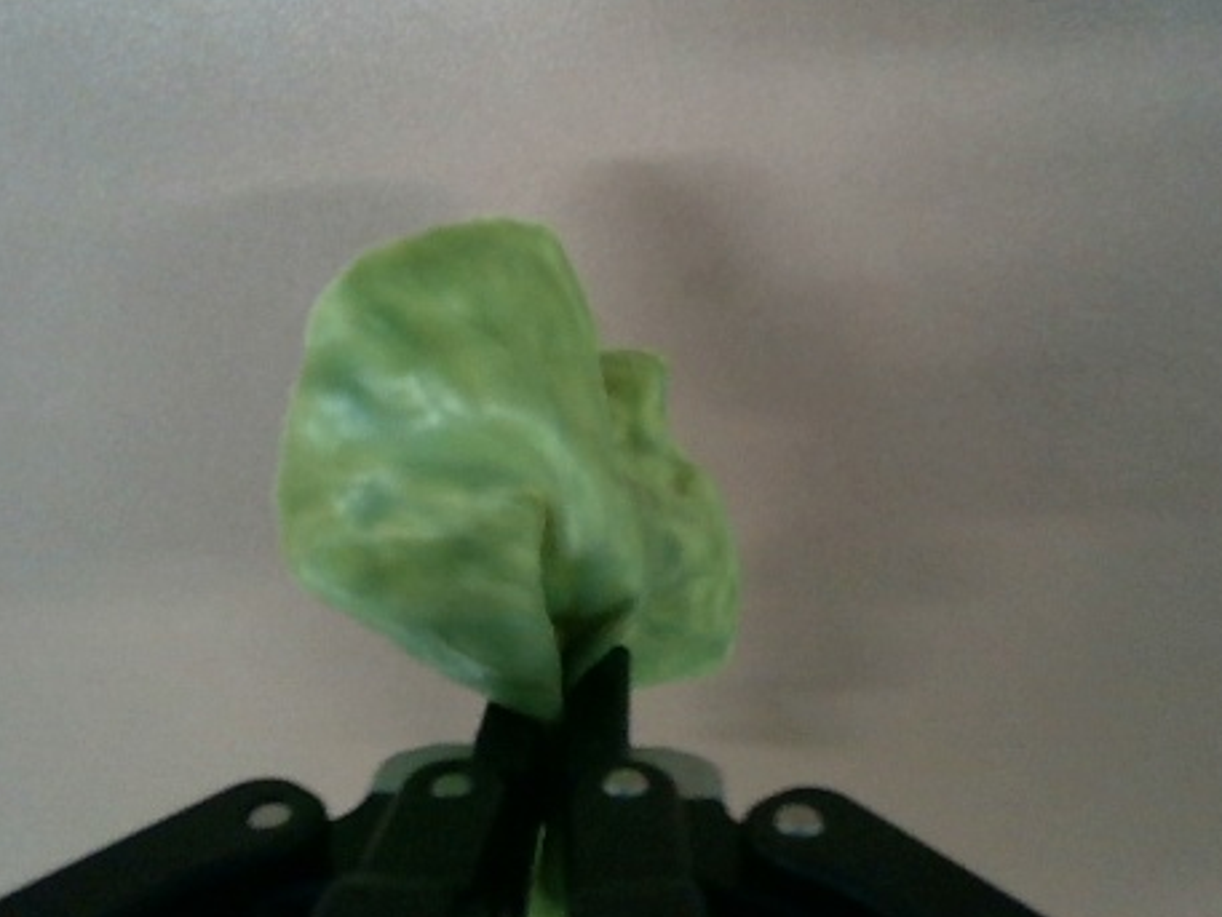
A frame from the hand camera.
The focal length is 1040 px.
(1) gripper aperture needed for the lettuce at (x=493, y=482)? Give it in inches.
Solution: 2.3 in
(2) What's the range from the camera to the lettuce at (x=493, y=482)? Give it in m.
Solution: 0.138 m
